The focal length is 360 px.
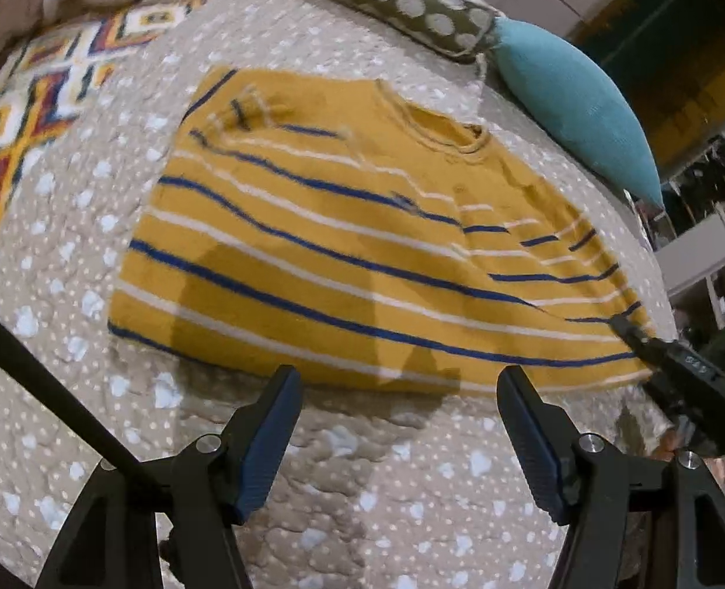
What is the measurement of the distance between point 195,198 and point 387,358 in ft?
0.471

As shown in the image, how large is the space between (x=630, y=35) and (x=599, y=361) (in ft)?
10.833

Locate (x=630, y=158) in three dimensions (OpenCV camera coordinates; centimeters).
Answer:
(47.5, -24.3, 47.8)

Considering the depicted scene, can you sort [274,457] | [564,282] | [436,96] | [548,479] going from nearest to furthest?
[548,479] < [274,457] < [564,282] < [436,96]

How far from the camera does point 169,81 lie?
0.830ft

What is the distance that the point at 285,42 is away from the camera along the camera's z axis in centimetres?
34.9

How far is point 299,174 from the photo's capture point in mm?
228

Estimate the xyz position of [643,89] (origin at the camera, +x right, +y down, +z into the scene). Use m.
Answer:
(2.347, -1.750, 1.979)

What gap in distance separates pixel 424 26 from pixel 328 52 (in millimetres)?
198

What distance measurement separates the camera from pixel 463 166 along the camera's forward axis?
0.354 metres

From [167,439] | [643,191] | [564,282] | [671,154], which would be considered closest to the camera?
[167,439]

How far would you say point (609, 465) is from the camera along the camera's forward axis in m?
0.062

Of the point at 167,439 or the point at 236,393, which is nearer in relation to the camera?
the point at 167,439

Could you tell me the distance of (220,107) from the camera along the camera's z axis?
0.224 m

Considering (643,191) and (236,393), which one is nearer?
(236,393)

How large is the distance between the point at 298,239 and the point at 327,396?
96mm

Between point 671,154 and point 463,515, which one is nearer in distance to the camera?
point 463,515

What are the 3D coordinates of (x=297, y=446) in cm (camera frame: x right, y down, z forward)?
(-3.8, 8.7, 19.2)

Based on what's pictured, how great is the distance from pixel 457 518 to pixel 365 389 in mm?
110

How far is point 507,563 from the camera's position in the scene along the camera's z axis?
197 millimetres

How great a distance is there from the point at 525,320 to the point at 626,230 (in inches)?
18.07

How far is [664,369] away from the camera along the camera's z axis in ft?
0.789

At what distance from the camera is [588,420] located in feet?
0.898
